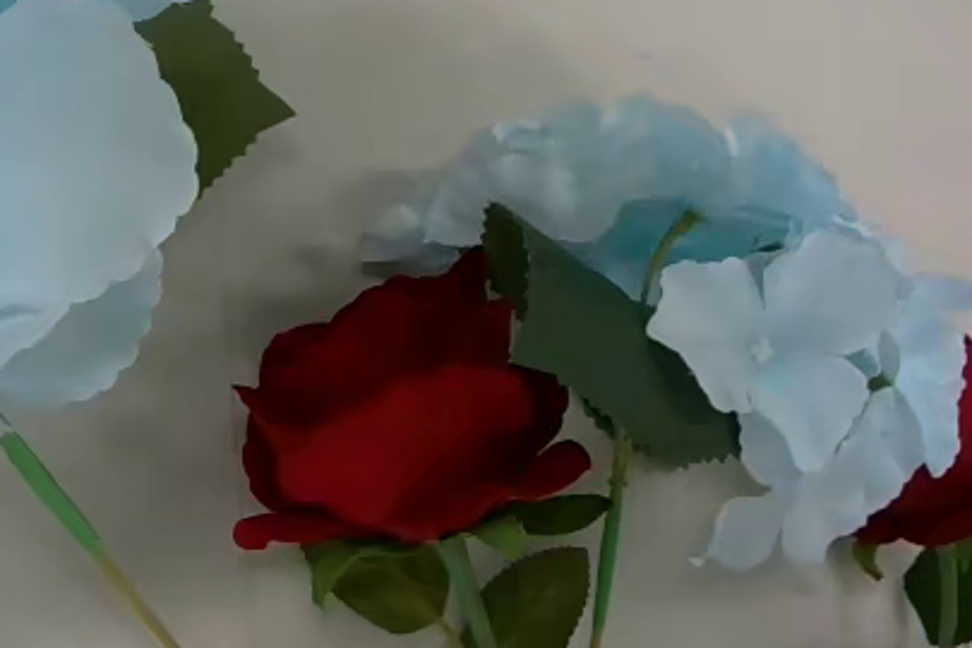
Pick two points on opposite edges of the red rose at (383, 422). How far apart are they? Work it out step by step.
True span ≈ 5.9 cm
Edges: (341, 310), (429, 542)
Apparent span = √((429 - 341)² + (542 - 310)²) = 248 px
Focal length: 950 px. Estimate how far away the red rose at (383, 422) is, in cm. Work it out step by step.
Depth = focal length × true span / apparent span = 950 × 5.9 / 248 = 22.6 cm
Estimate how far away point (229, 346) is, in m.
0.263
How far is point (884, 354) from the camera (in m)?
0.232
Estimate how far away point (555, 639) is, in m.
0.285
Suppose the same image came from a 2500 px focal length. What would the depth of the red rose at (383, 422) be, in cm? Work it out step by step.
Depth = focal length × true span / apparent span = 2500 × 5.9 / 248 = 59.5 cm
